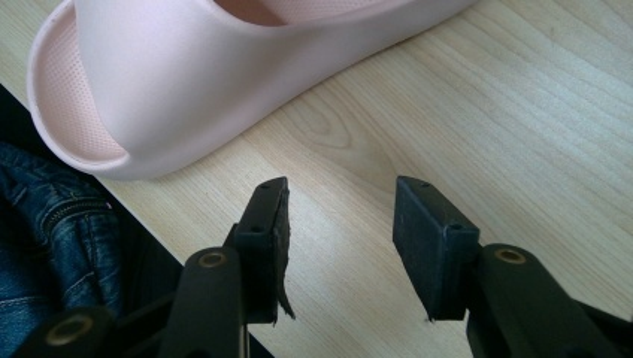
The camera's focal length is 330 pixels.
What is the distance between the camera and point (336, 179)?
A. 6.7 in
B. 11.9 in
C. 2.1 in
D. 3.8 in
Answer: A. 6.7 in
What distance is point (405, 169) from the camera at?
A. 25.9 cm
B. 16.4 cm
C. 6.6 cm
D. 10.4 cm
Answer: B. 16.4 cm
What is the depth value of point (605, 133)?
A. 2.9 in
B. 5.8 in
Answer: B. 5.8 in
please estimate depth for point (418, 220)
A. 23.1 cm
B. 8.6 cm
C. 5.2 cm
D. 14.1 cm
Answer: B. 8.6 cm
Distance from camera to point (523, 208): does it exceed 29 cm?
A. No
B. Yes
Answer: A. No
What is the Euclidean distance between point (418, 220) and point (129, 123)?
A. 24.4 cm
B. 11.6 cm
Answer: B. 11.6 cm
